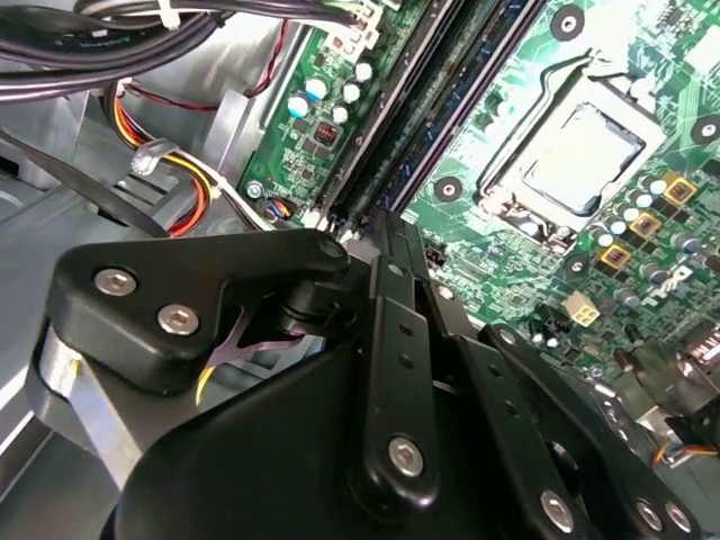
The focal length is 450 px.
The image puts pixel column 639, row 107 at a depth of 6.8 inches.
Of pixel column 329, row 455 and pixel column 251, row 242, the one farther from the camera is pixel column 251, row 242.
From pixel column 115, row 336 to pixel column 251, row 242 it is 1.6 inches.
